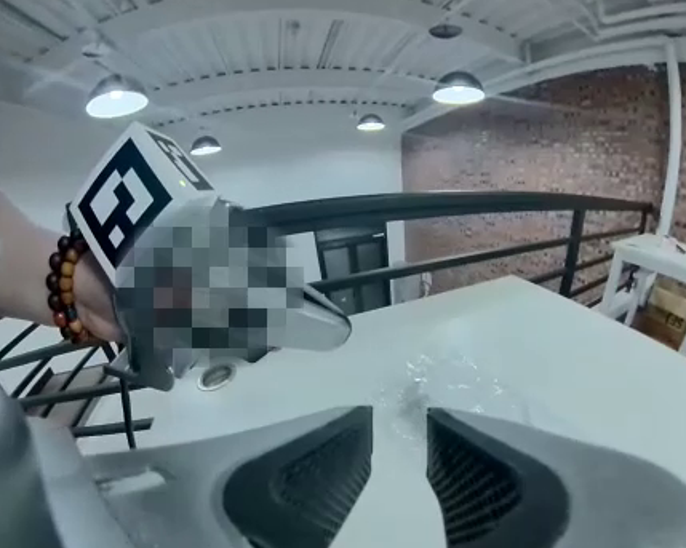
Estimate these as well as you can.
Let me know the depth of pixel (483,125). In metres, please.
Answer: Looking through the camera, pixel (483,125) is about 2.990 metres away.
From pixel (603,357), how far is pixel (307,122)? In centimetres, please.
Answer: The actual distance between pixel (603,357) and pixel (307,122) is close to 558.9 centimetres.
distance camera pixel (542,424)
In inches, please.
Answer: Pixel (542,424) is at a depth of 7.1 inches.
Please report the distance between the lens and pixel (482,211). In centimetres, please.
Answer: Along the camera's viewing axis, pixel (482,211) is 68.9 centimetres out.
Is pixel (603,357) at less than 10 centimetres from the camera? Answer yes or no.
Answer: No
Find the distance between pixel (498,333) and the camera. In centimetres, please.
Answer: In this image, the depth of pixel (498,333) is roughly 35.3 centimetres.
